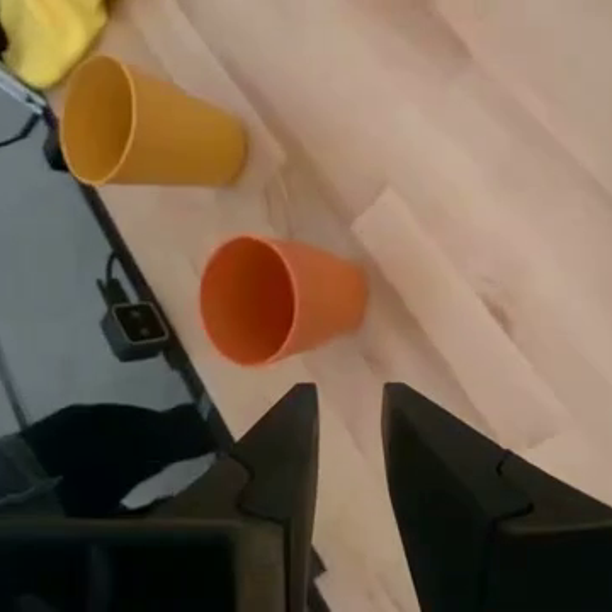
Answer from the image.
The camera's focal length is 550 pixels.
- How far is the red-orange cup seen at (266, 328) displaced sideways from the gripper fingers?
Options: right by 1.5 inches | left by 1.5 inches
- left by 1.5 inches
- Can you tell how far the red-orange cup seen at (266, 328) is from the camera?
Options: 131.6 inches | 63.3 inches | 14.6 inches | 30.4 inches
- 14.6 inches
- How far is the yellow cup seen at (145, 136) from the fingertips, broken down into sideways, up-down and forward-back?
Options: right by 4.5 inches, up by 1.4 inches and forward by 10.9 inches | left by 4.5 inches, up by 1.4 inches and forward by 10.9 inches | left by 4.5 inches, down by 1.4 inches and forward by 10.9 inches | right by 4.5 inches, down by 1.4 inches and forward by 10.9 inches
- left by 4.5 inches, up by 1.4 inches and forward by 10.9 inches
